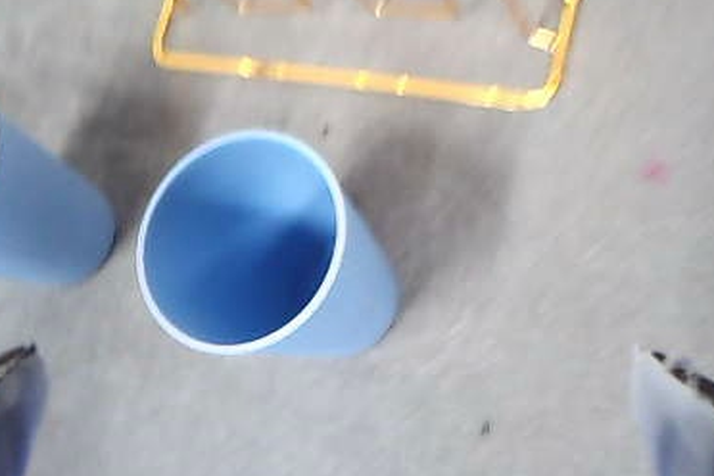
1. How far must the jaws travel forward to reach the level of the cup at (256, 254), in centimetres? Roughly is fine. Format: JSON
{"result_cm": 24}
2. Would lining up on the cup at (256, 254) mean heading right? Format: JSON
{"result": false}
